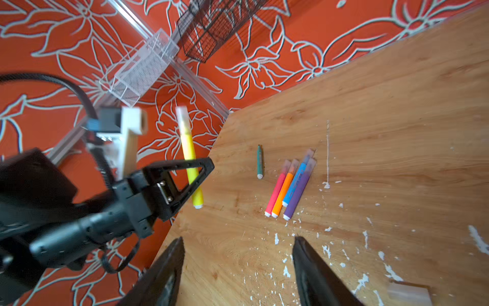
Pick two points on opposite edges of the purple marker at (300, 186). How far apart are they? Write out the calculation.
True size ≈ 13.5 cm
Endpoints: (285, 219), (313, 159)
Apparent size = √((313 - 285)² + (219 - 159)²) = 66 px
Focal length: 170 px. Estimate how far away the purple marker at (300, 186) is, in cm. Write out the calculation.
Depth = focal length · true size / apparent size = 170 · 13.5 / 66 = 34.8 cm
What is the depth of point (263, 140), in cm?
56.2
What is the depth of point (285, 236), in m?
0.33
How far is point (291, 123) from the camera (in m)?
0.52
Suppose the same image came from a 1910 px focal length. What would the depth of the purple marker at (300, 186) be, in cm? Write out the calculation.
Depth = focal length · true size / apparent size = 1910 · 13.5 / 66 = 390.7 cm
